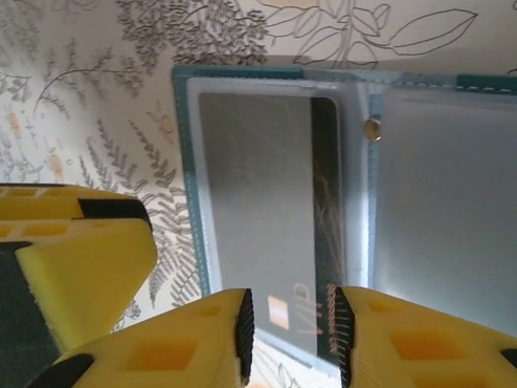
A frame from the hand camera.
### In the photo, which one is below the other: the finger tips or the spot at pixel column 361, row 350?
The spot at pixel column 361, row 350.

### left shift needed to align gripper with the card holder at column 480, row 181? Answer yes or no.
No.

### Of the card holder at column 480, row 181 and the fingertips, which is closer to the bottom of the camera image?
The fingertips.

